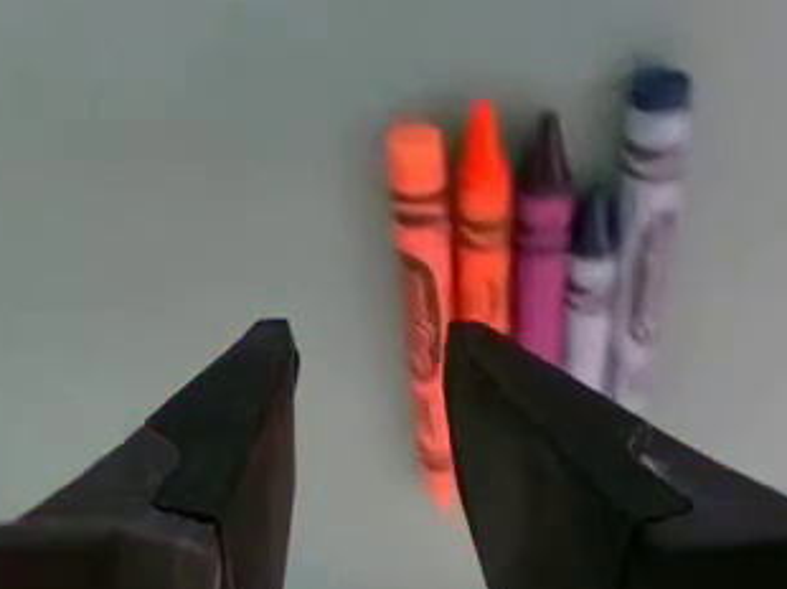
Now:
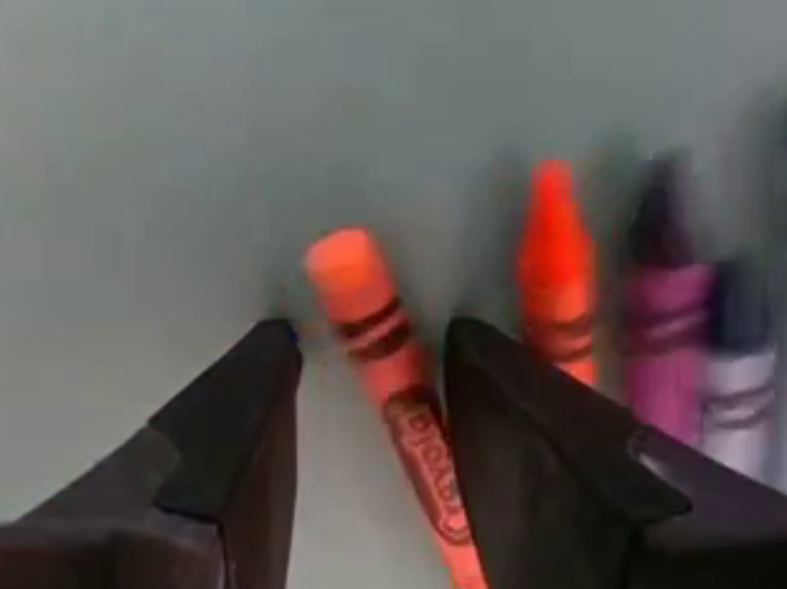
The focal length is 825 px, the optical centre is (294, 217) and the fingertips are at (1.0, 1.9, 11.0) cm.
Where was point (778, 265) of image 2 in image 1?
[619, 191]
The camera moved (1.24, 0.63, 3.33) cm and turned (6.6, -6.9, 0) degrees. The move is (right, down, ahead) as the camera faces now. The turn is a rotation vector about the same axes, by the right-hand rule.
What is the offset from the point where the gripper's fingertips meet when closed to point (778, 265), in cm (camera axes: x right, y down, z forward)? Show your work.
In image 1: (619, 191)
Lens distortion: small, but the point shifts too little to triangulate reliably
Depth by eye: about 12.5 cm
Right of the camera = (x - centre x) * depth / focal length = (778 - 294) * 12.5 / 825 = 7.3 cm
Down from the camera = (y - centre y) * depth / focal length = (265 - 217) * 12.5 / 825 = 0.7 cm
Offset = (right, down, depth) - fingertips = (7.3, 0.7, 12.5) - (1.0, 1.9, 11.0) = (6.3, -1.2, 1.5) cm
Between the fingers? no
